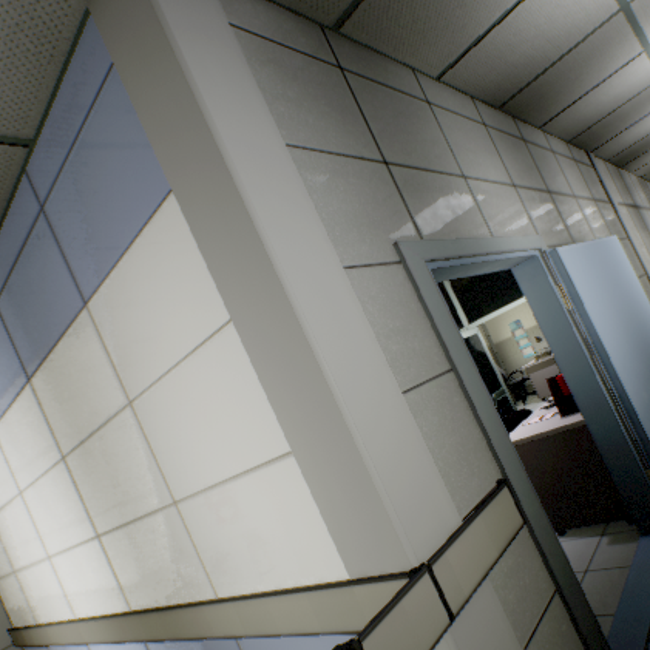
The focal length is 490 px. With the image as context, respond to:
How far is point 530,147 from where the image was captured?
14.0ft

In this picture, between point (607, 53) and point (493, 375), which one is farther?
point (493, 375)

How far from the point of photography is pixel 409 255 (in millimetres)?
2074

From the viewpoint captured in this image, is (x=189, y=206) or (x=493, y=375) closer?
(x=189, y=206)

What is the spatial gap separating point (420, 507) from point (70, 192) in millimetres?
1972

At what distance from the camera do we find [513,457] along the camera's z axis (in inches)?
76.6

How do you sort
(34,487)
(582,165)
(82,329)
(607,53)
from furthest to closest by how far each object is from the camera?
(582,165)
(607,53)
(34,487)
(82,329)

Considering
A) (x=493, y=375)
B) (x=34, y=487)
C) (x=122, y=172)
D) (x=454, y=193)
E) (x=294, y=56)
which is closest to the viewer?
(x=122, y=172)

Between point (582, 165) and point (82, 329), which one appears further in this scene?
point (582, 165)

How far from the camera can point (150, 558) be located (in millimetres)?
2525

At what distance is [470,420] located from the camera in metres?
1.90

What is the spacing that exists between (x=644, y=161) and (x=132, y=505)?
903 cm

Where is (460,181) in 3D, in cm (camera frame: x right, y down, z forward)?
(79, -81, 287)

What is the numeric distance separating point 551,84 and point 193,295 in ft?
11.6

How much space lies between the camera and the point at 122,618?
109 inches

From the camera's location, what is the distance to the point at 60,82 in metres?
2.19

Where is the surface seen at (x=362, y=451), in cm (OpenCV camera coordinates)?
(11, 38, 142)

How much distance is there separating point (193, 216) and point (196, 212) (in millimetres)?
24

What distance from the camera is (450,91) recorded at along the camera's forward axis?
3.38m

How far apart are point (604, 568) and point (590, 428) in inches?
36.2

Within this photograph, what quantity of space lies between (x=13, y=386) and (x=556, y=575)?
10.8ft

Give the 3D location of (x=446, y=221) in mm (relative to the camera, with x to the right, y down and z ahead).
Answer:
(629, -510, 2520)

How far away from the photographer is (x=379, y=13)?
2506 millimetres
